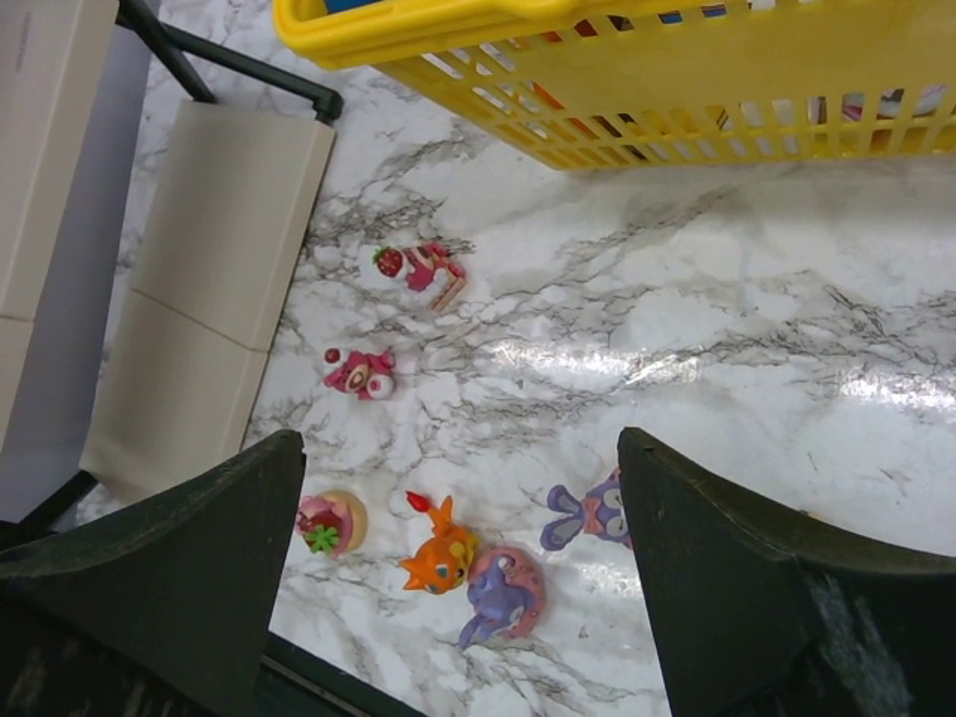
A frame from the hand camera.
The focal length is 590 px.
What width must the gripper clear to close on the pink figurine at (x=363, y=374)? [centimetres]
around 3.6 centimetres

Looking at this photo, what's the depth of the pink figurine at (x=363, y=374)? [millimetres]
around 484 millimetres

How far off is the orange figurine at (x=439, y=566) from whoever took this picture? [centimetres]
around 40.8 centimetres

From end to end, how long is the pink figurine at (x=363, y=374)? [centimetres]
around 5.4 centimetres

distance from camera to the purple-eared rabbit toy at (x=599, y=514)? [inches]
around 14.2 inches

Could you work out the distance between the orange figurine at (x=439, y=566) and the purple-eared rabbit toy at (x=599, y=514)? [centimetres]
around 12.3 centimetres

